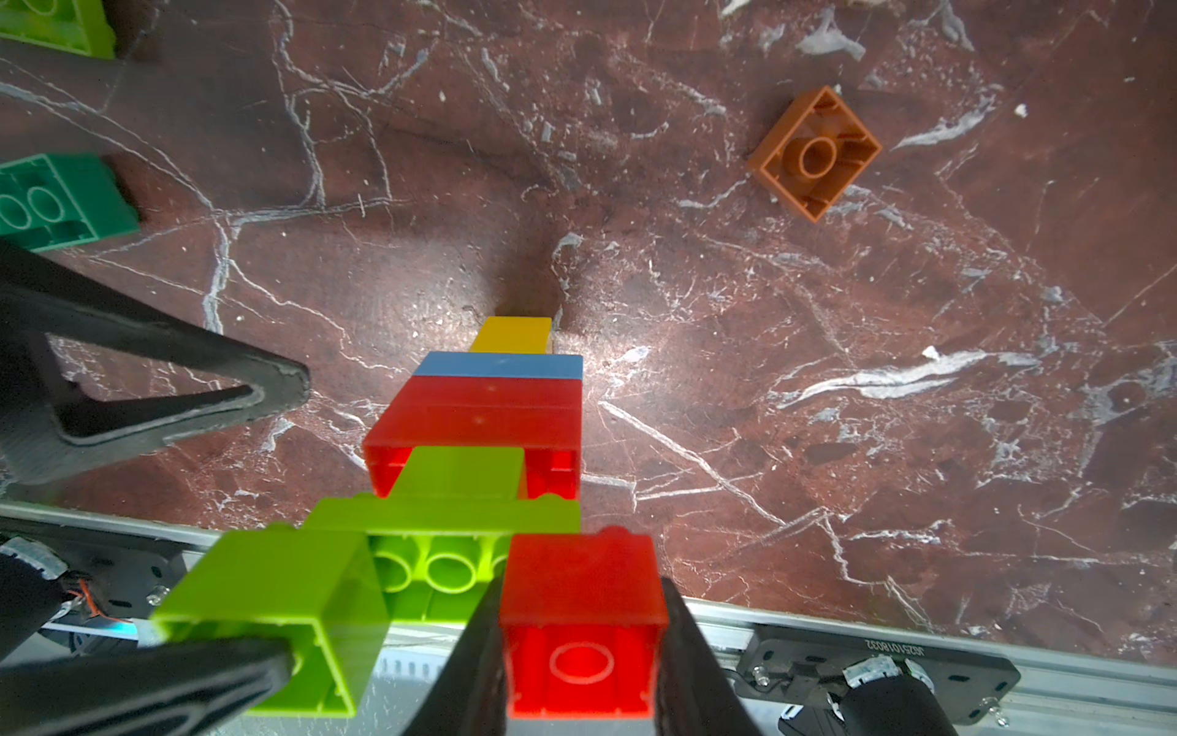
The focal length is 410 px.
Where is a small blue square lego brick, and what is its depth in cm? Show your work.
Position in the image: (443, 364)
Edge pixels: (421, 363), (582, 367)
Apparent size = √((582 − 421)² + (367 − 363)²) = 161 px
Physical size ≈ 6.1 cm
Distance = focal length × physical size / apparent size = 410 × 6.1 / 161 = 15.5 cm
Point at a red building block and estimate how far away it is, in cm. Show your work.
Position in the image: (582, 609)
Edge pixels: (499, 624), (668, 621)
Apparent size = √((668 − 499)² + (624 − 621)²) = 169 px
Physical size ≈ 3.1 cm
Distance = focal length × physical size / apparent size = 410 × 3.1 / 169 = 7.5 cm
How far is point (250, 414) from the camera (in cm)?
13.6
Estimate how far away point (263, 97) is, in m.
0.17
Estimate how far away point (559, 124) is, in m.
0.17
